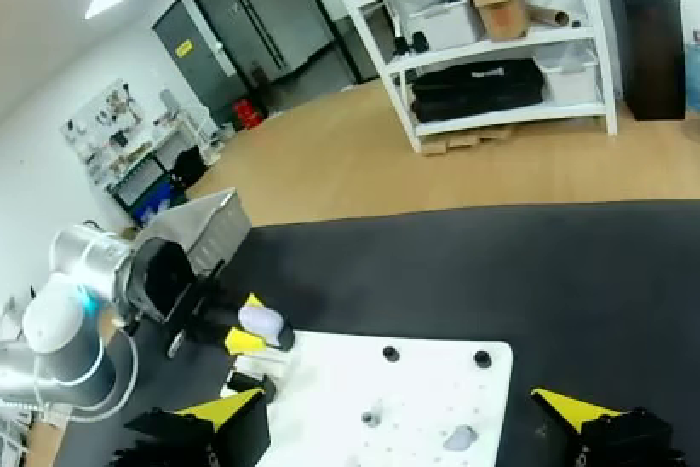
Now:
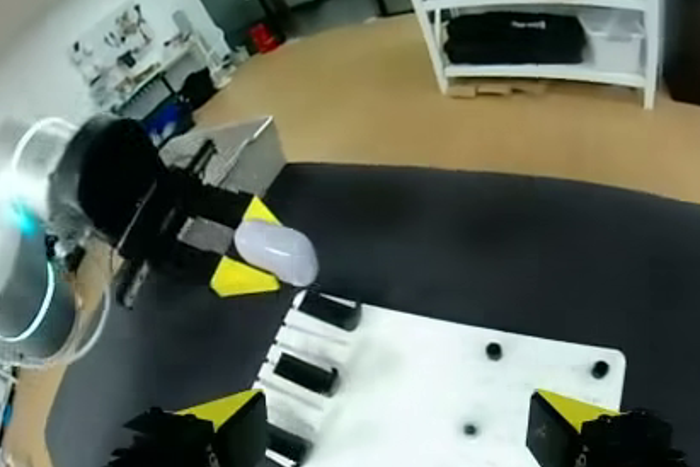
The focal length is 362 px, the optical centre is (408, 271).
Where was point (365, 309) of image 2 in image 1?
[296, 333]
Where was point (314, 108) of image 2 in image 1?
[298, 179]
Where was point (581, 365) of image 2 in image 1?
[468, 358]
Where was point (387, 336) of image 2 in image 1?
[313, 352]
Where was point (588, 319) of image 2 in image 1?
[478, 319]
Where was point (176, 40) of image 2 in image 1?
[164, 119]
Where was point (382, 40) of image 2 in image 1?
[357, 106]
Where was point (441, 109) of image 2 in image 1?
[414, 167]
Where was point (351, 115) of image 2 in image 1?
[332, 183]
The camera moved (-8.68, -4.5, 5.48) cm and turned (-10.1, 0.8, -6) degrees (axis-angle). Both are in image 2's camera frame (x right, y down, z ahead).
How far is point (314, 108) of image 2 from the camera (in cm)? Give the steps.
In image 1: (298, 179)
Lens distortion: too large to triangulate
Depth by eye ≈ 224.1 cm
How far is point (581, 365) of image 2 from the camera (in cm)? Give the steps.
In image 1: (468, 358)
Lens distortion: too large to triangulate
Depth by eye ≈ 23.4 cm
